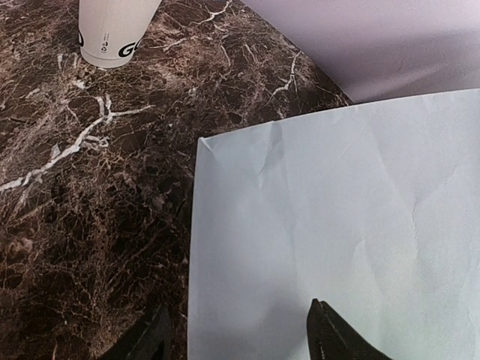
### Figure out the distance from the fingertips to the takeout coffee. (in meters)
Close to 0.228 meters.

